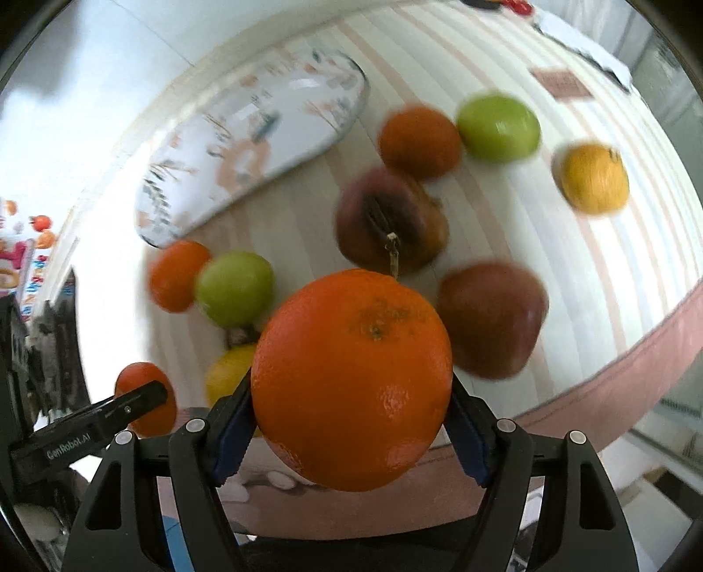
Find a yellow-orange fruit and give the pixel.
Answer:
[593,178]

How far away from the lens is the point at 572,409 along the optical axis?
0.458 ft

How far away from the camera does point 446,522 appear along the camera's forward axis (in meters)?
0.156

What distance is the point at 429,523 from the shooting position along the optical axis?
0.160m

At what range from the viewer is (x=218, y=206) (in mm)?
216

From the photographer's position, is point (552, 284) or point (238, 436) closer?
point (238, 436)

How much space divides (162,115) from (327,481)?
0.423 meters

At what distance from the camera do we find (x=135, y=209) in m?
0.272

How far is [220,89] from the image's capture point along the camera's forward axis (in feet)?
0.812

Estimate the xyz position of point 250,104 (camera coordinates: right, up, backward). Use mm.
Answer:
(-105, 204, -220)

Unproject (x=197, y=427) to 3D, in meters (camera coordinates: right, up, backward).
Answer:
(-0.047, -0.040, -0.068)

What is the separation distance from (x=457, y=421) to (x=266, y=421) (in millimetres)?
64

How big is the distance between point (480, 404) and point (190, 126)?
396 millimetres

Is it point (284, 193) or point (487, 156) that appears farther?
point (284, 193)

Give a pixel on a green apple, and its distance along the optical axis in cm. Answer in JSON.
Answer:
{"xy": [499, 128], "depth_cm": 12.9}

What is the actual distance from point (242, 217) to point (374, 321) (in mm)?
185

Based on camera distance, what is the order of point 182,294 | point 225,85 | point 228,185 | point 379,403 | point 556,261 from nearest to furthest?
point 379,403
point 556,261
point 182,294
point 228,185
point 225,85

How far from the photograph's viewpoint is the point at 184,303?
0.198 meters

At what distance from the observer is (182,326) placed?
230 millimetres
